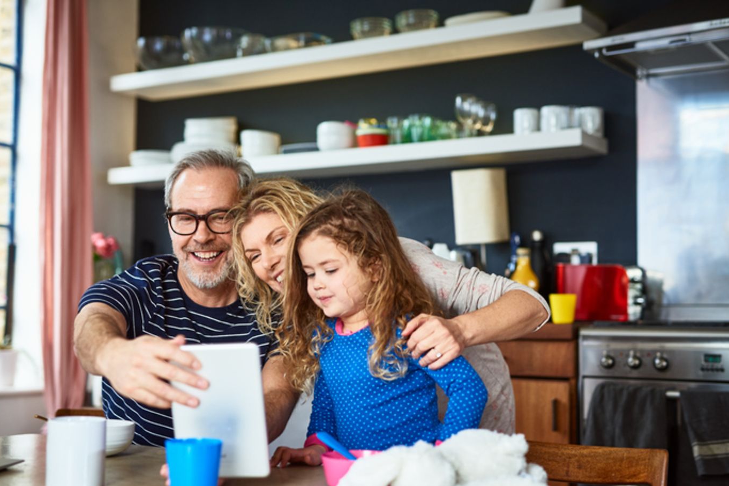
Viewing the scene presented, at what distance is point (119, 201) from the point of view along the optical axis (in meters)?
4.83

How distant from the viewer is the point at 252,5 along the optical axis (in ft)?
15.6

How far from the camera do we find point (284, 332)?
70.1 inches

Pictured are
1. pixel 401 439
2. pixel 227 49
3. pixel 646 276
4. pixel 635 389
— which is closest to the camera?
pixel 401 439

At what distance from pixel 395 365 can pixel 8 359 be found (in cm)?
314

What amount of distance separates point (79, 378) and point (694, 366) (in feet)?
9.32

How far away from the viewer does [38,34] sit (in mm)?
4454

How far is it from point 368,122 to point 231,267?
7.19 feet

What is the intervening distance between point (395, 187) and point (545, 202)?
769 mm

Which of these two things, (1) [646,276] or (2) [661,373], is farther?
(1) [646,276]

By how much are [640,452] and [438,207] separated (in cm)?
277

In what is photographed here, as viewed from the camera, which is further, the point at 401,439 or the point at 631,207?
the point at 631,207

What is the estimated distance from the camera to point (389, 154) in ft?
12.6

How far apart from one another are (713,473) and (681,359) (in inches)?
16.9

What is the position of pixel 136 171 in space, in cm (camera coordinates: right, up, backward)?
(-119, 37, -454)

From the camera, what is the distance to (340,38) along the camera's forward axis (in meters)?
4.45

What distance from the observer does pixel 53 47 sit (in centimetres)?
434

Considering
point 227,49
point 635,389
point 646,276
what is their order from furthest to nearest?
point 227,49 > point 646,276 > point 635,389

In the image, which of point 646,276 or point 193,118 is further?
point 193,118

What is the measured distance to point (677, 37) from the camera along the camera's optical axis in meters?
3.18

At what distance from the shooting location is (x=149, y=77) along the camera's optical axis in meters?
4.57

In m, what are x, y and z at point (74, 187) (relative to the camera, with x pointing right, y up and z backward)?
(-1.46, 0.28, -4.37)

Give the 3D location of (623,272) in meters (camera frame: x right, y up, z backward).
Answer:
(1.06, -0.12, -3.57)
